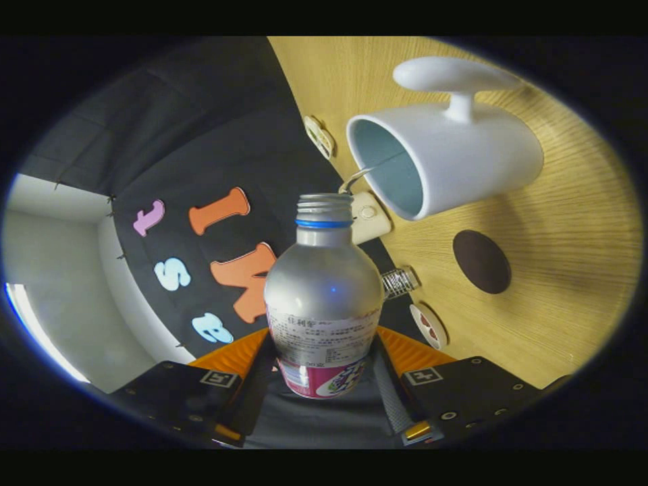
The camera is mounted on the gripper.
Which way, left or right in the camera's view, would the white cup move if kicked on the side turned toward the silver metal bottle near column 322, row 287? Right
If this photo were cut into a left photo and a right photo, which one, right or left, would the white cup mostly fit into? Right
